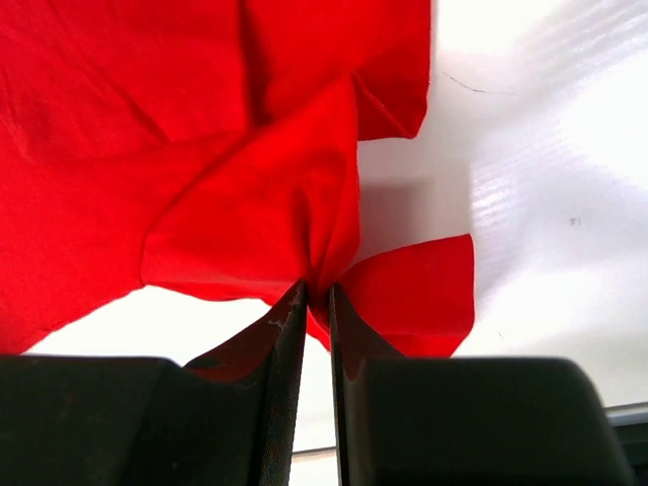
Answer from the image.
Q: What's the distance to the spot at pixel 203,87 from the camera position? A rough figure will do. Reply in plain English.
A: The picture puts the spot at pixel 203,87 at a depth of 18 centimetres.
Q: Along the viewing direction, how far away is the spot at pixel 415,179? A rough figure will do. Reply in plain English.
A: The camera is separated from the spot at pixel 415,179 by 18 centimetres.
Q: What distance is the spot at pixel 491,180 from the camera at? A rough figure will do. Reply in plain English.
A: In this image, the depth of the spot at pixel 491,180 is roughly 17 centimetres.
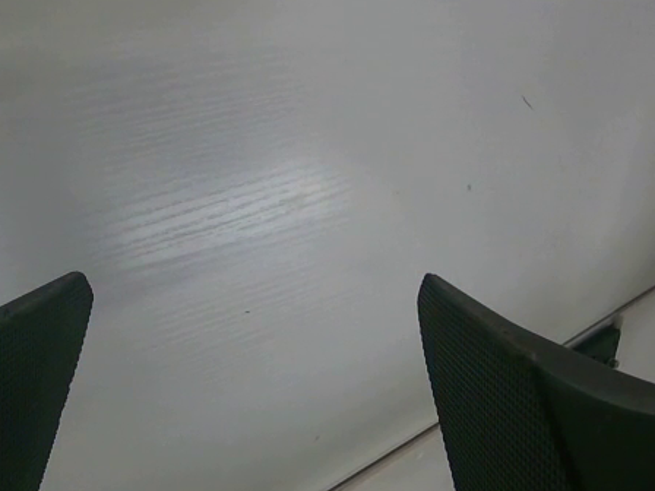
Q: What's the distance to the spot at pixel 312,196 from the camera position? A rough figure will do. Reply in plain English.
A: The picture puts the spot at pixel 312,196 at a depth of 30 centimetres.
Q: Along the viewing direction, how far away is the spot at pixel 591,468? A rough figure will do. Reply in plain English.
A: The camera is separated from the spot at pixel 591,468 by 7 centimetres.
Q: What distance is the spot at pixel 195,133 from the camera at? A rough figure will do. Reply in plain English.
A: In this image, the depth of the spot at pixel 195,133 is roughly 24 centimetres.
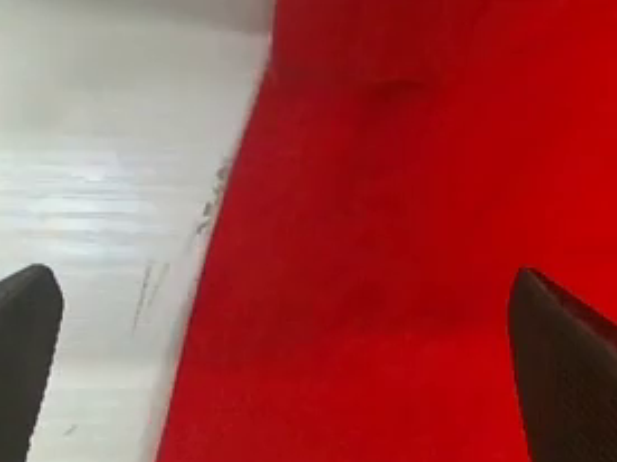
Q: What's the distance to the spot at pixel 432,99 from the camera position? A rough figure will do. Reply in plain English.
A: The picture puts the spot at pixel 432,99 at a depth of 19 centimetres.
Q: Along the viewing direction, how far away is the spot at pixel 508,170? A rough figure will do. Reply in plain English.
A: The camera is separated from the spot at pixel 508,170 by 20 centimetres.
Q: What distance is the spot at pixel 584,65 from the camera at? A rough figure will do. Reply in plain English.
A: In this image, the depth of the spot at pixel 584,65 is roughly 19 centimetres.
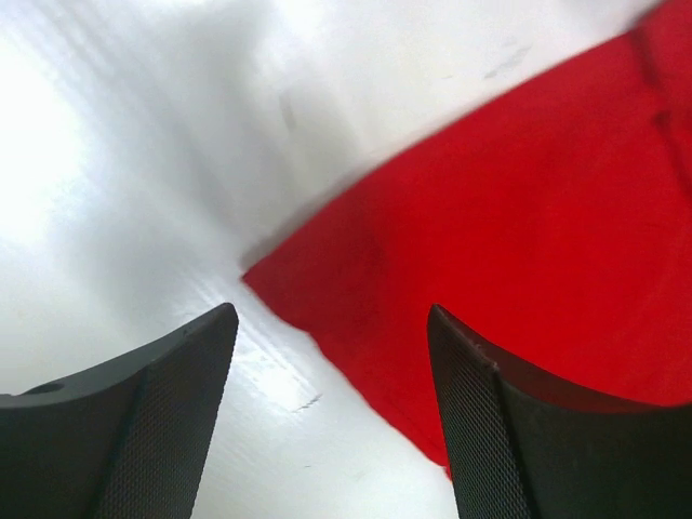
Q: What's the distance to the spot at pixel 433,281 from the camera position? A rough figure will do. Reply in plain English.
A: The picture puts the spot at pixel 433,281 at a depth of 21 centimetres.
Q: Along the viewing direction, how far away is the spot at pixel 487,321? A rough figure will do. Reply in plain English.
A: The camera is separated from the spot at pixel 487,321 by 23 centimetres.
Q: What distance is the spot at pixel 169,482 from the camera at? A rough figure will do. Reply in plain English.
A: In this image, the depth of the spot at pixel 169,482 is roughly 10 centimetres.
